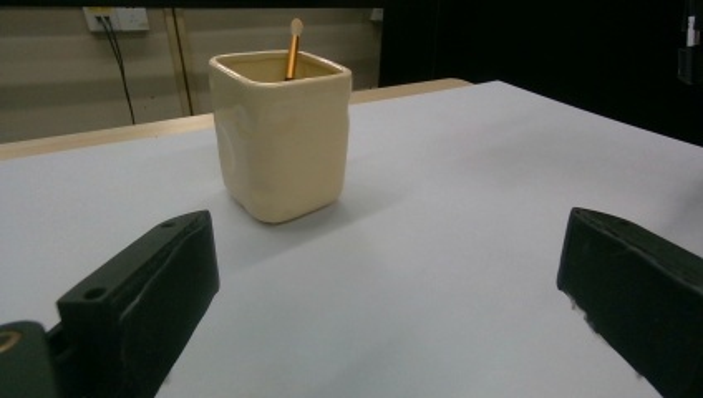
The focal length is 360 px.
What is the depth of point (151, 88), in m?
1.319
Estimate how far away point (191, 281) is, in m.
0.076
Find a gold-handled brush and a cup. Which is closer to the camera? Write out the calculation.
Gold-handled brush: at (295, 25), depth ≈ 28.7 cm
Cup: at (282, 120), depth ≈ 22.8 cm
Comparison: 22.8 < 28.7
Closer: cup
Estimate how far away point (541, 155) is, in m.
0.426
